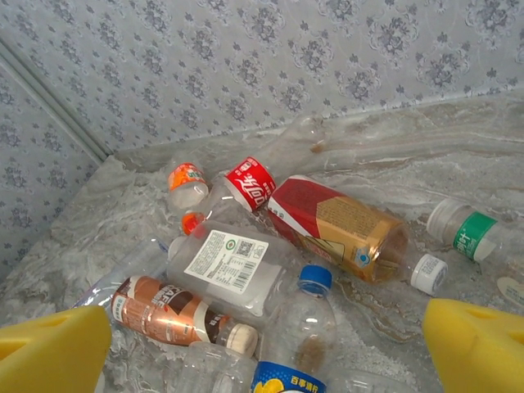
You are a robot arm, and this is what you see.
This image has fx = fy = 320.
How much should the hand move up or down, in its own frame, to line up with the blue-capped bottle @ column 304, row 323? 174 mm down
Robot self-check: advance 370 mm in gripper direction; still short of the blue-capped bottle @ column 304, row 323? no
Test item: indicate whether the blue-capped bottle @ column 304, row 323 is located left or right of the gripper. Right!
